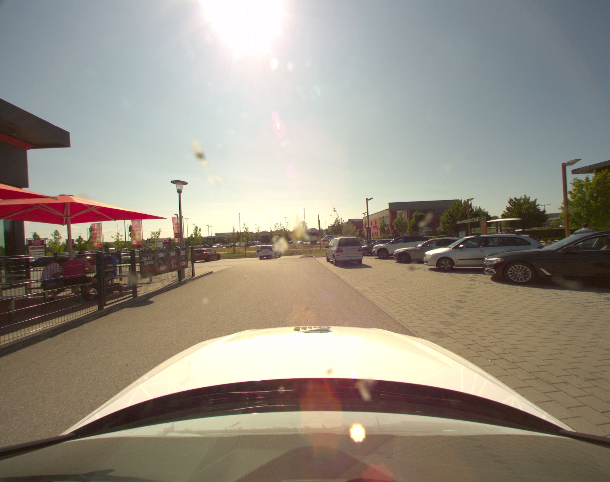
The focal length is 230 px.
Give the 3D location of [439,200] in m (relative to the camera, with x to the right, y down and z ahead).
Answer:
(41.03, -12.09, 72.23)

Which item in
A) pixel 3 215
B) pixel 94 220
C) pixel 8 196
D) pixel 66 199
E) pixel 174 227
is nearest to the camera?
pixel 8 196

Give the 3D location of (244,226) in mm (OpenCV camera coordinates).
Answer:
(-9514, -1878, 33460)

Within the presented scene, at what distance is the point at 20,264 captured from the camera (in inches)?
363

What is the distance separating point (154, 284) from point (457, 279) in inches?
425

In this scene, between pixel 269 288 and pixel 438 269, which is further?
pixel 438 269

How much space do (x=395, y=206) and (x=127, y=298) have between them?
73587mm

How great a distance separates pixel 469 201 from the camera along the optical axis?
94.2 ft

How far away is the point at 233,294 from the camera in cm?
671

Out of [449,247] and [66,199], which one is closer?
[66,199]

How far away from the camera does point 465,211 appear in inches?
1259

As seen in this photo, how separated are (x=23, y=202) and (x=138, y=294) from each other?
3548mm

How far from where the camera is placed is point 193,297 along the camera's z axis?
655cm

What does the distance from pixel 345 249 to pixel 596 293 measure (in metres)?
9.42

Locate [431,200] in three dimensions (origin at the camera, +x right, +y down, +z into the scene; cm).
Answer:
(3856, -1212, 7199)

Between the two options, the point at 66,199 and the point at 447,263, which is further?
the point at 447,263

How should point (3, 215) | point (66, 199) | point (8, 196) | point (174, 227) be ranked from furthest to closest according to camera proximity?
1. point (174, 227)
2. point (3, 215)
3. point (66, 199)
4. point (8, 196)

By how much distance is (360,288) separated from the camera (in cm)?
719

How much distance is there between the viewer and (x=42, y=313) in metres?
5.06

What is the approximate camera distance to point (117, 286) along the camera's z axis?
20.8ft

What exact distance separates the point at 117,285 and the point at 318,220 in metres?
34.1

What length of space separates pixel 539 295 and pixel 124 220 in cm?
1386

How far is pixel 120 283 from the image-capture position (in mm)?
6460
